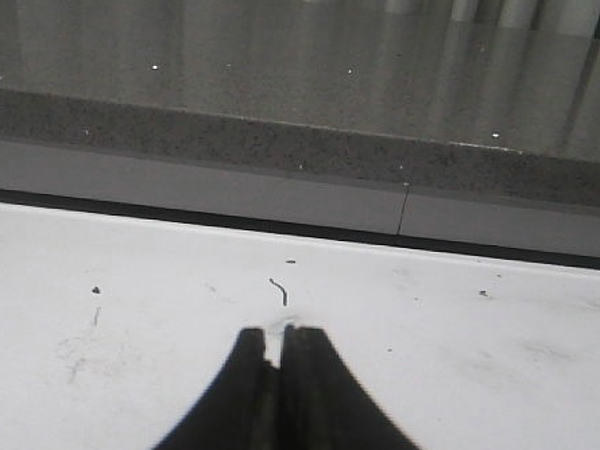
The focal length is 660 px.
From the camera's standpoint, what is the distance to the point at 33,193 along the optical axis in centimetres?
54.2

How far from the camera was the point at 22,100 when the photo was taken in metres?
0.501

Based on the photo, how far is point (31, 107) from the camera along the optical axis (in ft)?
1.650

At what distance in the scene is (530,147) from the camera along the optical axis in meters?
0.525

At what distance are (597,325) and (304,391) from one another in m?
0.444

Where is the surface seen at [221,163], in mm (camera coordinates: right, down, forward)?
(-62, -49, 523)

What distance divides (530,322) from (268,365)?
1.320 ft

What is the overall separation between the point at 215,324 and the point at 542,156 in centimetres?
28.1

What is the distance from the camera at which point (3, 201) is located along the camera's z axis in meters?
0.541

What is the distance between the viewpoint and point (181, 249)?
50.3cm

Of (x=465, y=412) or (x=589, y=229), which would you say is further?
(x=589, y=229)

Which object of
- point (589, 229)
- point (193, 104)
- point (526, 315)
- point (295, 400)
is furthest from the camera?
point (589, 229)

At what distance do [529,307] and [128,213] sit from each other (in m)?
0.324

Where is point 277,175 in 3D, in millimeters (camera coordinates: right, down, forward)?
(-18, -39, 529)

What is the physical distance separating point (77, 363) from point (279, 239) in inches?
8.19

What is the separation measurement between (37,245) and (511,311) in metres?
0.350

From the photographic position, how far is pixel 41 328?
0.398 meters

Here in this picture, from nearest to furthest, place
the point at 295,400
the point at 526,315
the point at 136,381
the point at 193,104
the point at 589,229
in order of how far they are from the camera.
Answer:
the point at 295,400 < the point at 136,381 < the point at 526,315 < the point at 193,104 < the point at 589,229

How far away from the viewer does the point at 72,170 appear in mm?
531

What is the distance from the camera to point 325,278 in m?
0.493

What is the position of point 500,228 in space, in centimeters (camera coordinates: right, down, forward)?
(16.7, 0.3, 55.4)

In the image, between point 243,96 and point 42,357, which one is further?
point 243,96

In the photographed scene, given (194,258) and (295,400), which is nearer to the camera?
(295,400)
